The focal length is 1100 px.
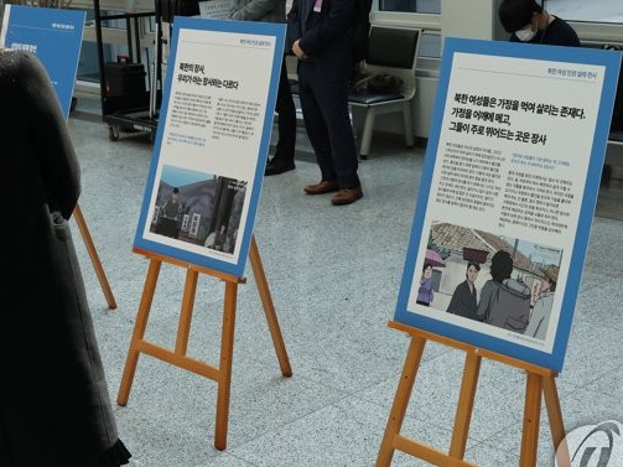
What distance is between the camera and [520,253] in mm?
2739

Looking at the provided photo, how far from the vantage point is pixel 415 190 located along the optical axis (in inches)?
267

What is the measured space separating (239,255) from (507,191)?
3.56 ft

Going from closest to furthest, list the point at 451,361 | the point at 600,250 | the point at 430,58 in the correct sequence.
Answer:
the point at 451,361, the point at 600,250, the point at 430,58

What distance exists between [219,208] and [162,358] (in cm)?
57

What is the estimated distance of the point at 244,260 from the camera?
3548 mm

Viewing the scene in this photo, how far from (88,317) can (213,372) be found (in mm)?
1202

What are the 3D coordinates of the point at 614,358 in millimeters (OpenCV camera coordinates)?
(1149, 474, 4122)

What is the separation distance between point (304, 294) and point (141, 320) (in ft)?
4.27

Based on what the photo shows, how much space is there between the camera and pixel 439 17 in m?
7.91

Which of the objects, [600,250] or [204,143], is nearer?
[204,143]

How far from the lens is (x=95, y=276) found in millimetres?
5517

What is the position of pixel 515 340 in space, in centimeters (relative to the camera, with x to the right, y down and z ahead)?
(51, 27, 274)

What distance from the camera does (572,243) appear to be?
2631 mm

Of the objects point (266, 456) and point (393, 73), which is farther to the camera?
point (393, 73)

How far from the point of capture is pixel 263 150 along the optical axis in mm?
3525

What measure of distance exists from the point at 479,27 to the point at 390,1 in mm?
1256

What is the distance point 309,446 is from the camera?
11.7ft

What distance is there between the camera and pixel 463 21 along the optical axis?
24.2 feet

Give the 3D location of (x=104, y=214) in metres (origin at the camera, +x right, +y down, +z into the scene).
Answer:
(-1.21, -0.11, 6.58)

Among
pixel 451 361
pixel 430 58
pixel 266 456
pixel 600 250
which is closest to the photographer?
pixel 266 456

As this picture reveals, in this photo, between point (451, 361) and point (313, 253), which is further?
point (313, 253)

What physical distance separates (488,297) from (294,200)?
3.95m
